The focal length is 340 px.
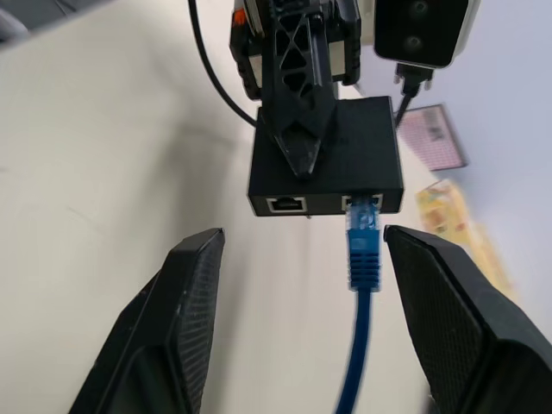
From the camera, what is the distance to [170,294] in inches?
2.63

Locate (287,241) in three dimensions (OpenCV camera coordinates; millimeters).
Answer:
(14, 31, 296)

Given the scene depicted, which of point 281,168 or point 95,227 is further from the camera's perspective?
point 95,227

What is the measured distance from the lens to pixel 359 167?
12.1 cm

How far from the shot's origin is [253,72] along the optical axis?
0.533 ft

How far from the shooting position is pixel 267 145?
131 mm

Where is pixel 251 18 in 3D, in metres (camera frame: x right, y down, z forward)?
(-0.009, -0.081, 0.145)

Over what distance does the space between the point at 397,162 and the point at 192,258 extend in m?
0.081

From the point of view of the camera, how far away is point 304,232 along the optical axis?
320 mm

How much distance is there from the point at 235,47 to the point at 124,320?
132mm

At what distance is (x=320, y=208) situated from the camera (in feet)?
0.417

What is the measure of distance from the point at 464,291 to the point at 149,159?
0.216 meters

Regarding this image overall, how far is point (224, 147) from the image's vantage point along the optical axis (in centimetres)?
29.8

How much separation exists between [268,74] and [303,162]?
1.51 inches

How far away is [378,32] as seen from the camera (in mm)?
163

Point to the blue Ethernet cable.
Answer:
(362, 241)

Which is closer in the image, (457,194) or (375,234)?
(375,234)

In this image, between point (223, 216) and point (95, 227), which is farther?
point (223, 216)
